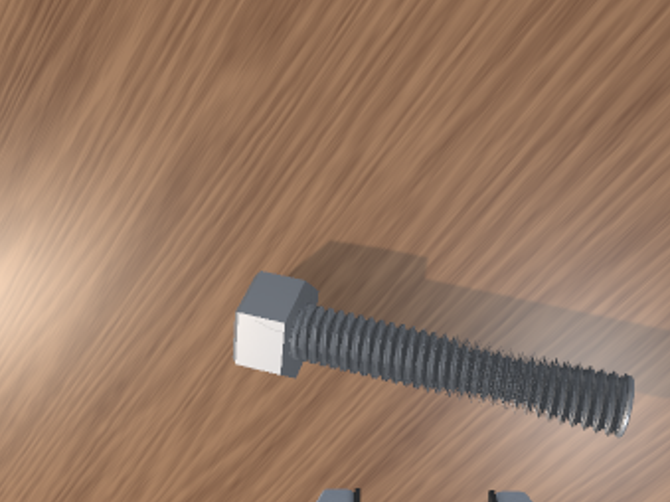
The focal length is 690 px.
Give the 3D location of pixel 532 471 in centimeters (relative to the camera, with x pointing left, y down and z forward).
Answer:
(-5.5, 6.2, 18.6)

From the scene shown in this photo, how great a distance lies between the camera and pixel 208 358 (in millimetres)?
209

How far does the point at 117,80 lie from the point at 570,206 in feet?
0.408

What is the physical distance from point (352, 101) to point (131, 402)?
0.121 meters

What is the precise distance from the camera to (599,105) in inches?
6.15

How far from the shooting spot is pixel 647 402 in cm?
17.0

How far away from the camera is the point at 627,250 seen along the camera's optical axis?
0.533ft

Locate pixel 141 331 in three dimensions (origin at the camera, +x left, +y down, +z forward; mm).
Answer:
(59, 25, 214)

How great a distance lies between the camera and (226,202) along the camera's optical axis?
19.3cm

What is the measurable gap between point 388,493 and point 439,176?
0.097 meters

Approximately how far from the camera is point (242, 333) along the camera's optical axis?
17.3cm

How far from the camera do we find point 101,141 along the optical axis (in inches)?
7.89

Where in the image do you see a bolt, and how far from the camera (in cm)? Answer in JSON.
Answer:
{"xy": [418, 358], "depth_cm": 16.7}

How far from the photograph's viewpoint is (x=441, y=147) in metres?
0.170
